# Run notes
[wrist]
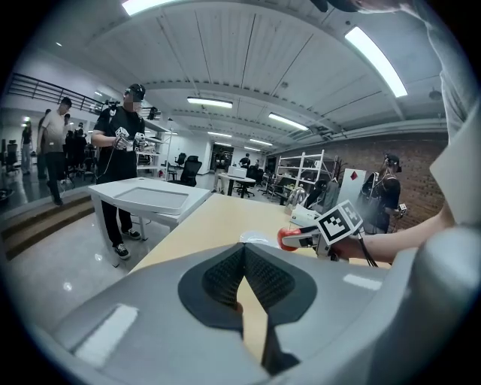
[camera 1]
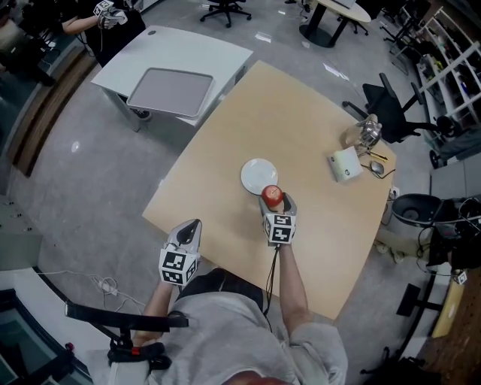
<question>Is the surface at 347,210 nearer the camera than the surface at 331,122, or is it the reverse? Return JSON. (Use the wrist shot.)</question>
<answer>{"result": "surface at 347,210"}</answer>
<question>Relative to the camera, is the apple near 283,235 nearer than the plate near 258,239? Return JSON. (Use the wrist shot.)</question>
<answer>{"result": true}</answer>
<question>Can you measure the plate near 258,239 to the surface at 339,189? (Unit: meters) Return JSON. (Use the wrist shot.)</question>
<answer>{"result_m": 3.01}</answer>
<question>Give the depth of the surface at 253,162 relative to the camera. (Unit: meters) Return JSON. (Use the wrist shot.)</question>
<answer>{"result_m": 5.51}</answer>
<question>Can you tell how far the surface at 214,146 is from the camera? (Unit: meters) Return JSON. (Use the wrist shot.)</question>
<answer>{"result_m": 5.31}</answer>
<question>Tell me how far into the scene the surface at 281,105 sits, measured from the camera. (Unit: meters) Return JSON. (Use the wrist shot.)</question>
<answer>{"result_m": 2.25}</answer>
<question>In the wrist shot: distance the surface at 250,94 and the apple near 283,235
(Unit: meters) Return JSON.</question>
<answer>{"result_m": 2.95}</answer>
